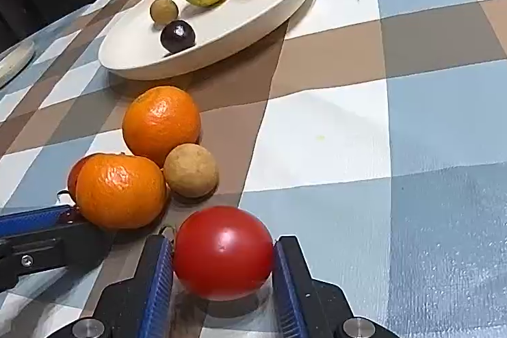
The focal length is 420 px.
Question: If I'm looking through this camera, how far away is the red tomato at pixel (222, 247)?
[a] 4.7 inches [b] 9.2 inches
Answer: [a]

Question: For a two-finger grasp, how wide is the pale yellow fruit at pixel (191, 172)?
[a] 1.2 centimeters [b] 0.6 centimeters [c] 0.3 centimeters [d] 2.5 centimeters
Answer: [d]

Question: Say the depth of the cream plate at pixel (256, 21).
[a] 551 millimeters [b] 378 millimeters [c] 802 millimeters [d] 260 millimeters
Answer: [d]

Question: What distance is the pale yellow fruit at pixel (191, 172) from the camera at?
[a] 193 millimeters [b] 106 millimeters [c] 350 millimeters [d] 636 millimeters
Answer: [a]

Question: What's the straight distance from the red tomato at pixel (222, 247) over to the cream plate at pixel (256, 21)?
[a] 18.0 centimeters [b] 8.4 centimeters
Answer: [a]

